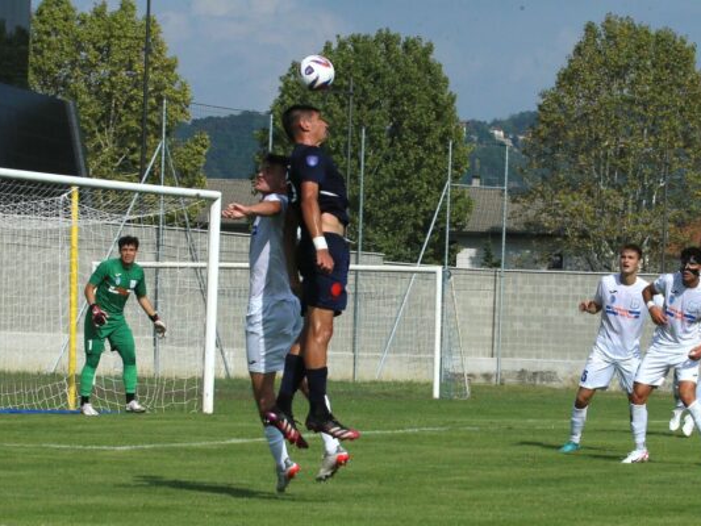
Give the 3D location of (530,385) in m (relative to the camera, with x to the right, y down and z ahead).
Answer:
(4.28, 2.92, 39.07)

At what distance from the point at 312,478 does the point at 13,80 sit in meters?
37.1

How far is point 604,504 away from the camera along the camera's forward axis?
35.2 ft

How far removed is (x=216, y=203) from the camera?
69.8 ft

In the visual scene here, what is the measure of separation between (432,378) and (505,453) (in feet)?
69.1

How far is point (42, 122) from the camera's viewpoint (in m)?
42.0

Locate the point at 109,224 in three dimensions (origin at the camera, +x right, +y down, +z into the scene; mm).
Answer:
(-3739, -603, 25542)

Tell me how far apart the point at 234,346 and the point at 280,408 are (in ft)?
80.9

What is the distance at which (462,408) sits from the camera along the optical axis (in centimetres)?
2519

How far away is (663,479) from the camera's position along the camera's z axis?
13.0 m

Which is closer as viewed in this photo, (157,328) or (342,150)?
(157,328)

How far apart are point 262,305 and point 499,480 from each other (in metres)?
2.52

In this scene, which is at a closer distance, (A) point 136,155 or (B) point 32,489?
(B) point 32,489

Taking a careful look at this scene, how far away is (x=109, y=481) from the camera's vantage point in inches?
448

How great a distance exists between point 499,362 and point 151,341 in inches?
474

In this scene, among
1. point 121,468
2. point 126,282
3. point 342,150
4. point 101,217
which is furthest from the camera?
point 342,150

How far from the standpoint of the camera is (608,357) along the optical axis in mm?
16738

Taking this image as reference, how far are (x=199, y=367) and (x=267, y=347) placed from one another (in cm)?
1762

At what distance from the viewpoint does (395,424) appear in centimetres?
1919

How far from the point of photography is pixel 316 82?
1174 centimetres

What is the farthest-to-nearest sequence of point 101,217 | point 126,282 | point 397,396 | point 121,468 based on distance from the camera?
point 397,396
point 101,217
point 126,282
point 121,468

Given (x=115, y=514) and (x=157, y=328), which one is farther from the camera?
(x=157, y=328)

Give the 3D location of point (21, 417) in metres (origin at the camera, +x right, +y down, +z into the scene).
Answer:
(-3.76, 1.77, 18.82)
